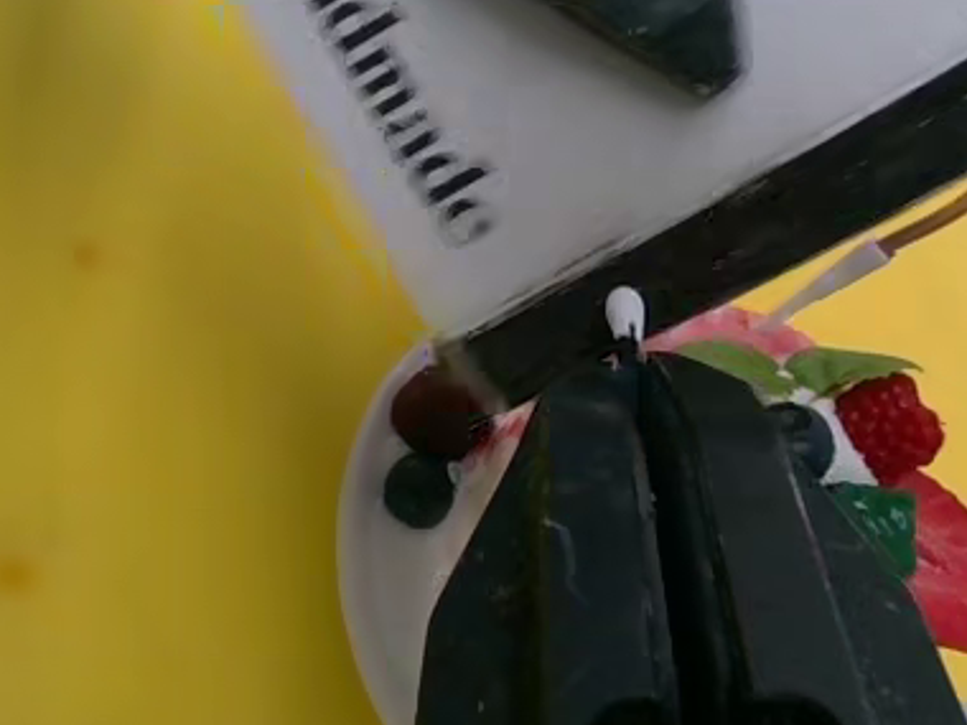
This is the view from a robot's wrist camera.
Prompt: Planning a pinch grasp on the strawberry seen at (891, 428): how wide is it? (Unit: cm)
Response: 1.4 cm

